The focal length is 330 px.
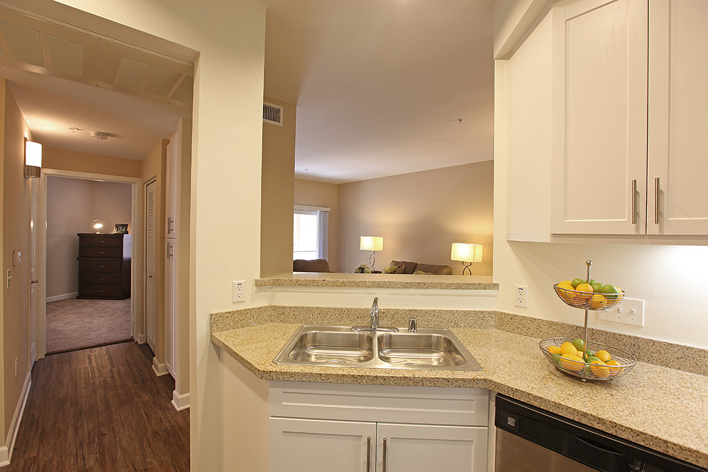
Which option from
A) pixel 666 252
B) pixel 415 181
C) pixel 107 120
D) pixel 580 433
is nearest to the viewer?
pixel 580 433

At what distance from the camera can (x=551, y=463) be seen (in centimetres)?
102

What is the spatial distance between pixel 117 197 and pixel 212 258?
710cm

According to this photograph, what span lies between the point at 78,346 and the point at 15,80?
10.6 ft

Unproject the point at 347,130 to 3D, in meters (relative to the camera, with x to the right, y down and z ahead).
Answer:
(-0.07, -1.17, 3.71)

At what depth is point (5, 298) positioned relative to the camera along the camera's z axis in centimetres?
211

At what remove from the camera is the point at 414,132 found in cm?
377

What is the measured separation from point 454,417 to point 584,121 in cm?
115

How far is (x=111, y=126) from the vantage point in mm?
3025

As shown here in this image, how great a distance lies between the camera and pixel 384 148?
4.53 m

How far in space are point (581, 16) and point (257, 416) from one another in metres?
1.93

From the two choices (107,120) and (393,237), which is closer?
(107,120)

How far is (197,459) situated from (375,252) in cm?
555

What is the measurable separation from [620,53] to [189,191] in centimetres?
290

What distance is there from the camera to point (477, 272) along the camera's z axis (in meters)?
5.34

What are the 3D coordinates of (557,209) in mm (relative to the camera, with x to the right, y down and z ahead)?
(767, -99, 1261)

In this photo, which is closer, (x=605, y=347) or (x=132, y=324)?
(x=605, y=347)

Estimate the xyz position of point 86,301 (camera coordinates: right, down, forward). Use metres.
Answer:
(-5.08, 1.25, 6.36)

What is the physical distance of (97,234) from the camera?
6578mm

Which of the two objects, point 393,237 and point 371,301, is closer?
point 371,301

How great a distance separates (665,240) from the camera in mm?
1013

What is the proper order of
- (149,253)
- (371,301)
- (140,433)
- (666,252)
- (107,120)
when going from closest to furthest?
(666,252)
(371,301)
(140,433)
(107,120)
(149,253)

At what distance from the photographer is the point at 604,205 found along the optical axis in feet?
3.72
